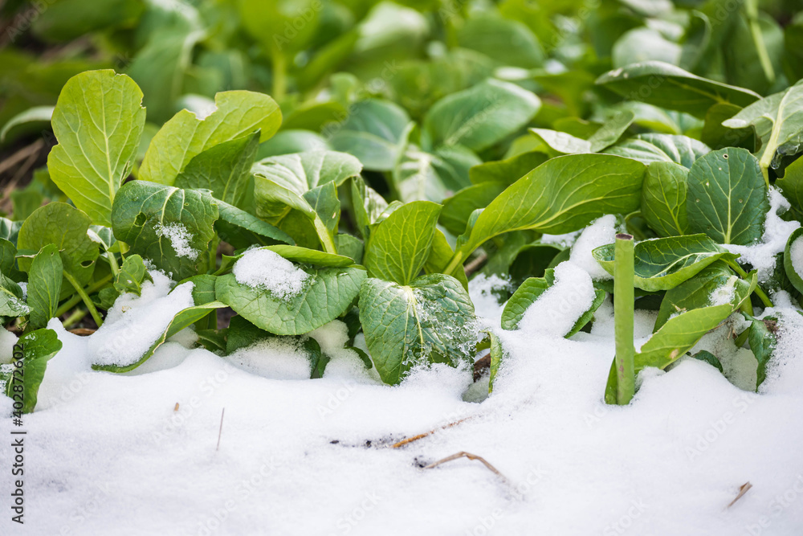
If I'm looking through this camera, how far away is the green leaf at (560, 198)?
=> Maybe 56.6 cm.
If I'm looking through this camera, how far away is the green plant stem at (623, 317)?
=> Maybe 45.1 cm.
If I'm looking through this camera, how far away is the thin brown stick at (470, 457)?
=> Maybe 46.2 cm.
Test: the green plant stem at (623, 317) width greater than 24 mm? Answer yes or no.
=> no
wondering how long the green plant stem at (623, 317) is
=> It measures roughly 9.5 cm.
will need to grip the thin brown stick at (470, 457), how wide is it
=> 0.4 cm, roughly.
